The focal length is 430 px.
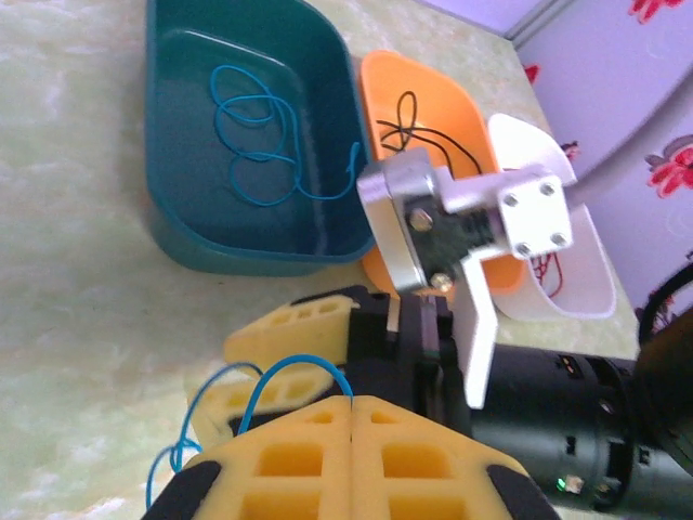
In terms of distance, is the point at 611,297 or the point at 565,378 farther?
the point at 611,297

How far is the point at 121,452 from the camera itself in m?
0.234

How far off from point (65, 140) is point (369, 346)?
0.812 ft

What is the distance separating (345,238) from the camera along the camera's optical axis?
0.333 metres

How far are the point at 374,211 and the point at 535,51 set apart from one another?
33.58 inches

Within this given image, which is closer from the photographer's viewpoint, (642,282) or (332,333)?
(332,333)

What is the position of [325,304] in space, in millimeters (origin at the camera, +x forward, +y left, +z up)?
(189, 9, -20)

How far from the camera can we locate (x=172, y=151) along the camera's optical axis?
31.3 cm

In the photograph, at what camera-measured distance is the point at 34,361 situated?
22.7 centimetres

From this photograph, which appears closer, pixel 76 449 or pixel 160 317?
pixel 76 449

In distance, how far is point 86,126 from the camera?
11.36 inches

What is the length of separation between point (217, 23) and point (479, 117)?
0.276 meters

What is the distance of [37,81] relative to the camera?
281 millimetres

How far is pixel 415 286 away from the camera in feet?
0.417

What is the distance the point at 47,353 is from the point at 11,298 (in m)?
0.036

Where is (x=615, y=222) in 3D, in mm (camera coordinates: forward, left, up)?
(714, -455, 63)

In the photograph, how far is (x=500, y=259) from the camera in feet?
1.377
